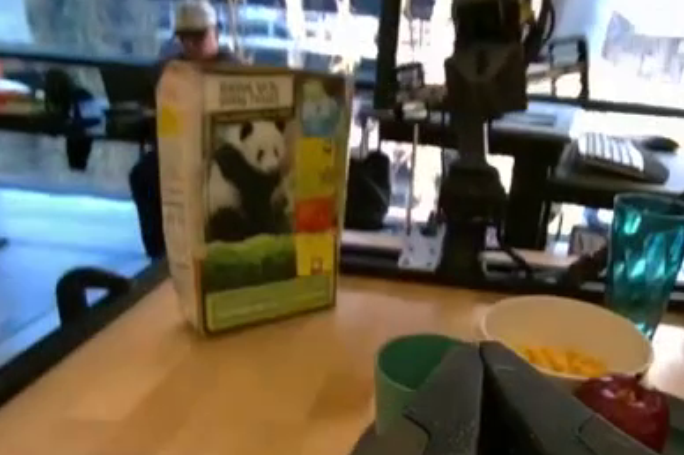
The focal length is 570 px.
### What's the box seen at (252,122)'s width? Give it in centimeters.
Best guess: 18.7 cm.

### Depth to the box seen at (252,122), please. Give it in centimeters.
The depth is 55.1 cm.

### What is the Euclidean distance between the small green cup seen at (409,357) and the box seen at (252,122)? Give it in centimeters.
Looks like 28.8 cm.

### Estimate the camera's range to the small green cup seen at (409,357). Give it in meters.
That's 0.421 m.

